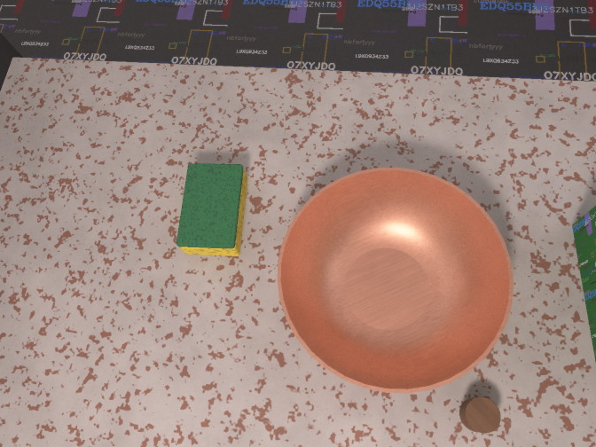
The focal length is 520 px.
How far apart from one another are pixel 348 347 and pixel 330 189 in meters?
0.138

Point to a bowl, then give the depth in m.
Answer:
[395,280], 0.479 m

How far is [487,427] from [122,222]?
1.267ft

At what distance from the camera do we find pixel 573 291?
46.6cm

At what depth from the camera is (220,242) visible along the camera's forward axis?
477 millimetres

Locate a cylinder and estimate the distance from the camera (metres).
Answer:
(480, 414), 0.416 metres

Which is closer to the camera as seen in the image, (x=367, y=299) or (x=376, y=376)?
(x=376, y=376)

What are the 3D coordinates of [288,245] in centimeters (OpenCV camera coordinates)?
(-0.8, 1.9, 44.4)

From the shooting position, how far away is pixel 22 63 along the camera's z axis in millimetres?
611

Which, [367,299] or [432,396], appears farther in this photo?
[367,299]

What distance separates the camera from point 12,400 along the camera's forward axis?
1.555ft

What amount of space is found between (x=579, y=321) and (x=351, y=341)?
7.85 inches

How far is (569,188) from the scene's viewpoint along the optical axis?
49.9 centimetres

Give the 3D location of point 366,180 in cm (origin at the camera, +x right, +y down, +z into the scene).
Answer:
(6.1, -3.8, 46.2)

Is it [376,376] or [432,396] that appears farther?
[432,396]

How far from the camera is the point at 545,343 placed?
0.453 metres

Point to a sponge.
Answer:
[213, 209]

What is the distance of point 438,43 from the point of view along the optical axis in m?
1.444

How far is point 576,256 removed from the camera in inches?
18.76

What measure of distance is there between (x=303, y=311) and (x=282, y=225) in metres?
0.101
